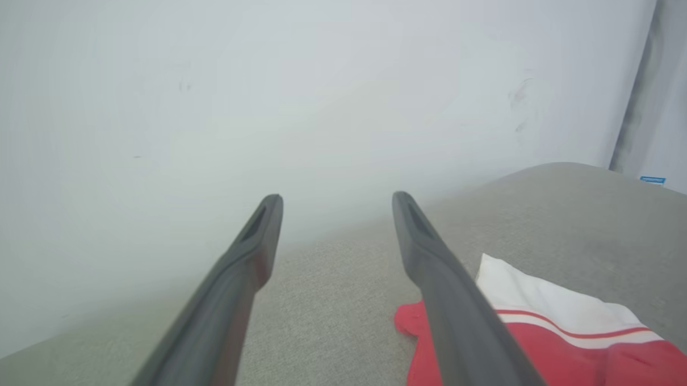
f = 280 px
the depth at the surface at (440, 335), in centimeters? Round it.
Maybe 7 centimeters.
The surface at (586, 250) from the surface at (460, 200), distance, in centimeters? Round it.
Around 21 centimeters, point to point.
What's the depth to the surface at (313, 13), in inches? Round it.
It's roughly 18 inches from the lens.
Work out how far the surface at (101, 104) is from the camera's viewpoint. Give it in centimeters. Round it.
Around 41 centimeters.
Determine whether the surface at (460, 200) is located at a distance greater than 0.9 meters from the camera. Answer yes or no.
no
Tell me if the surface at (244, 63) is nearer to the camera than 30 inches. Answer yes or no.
yes
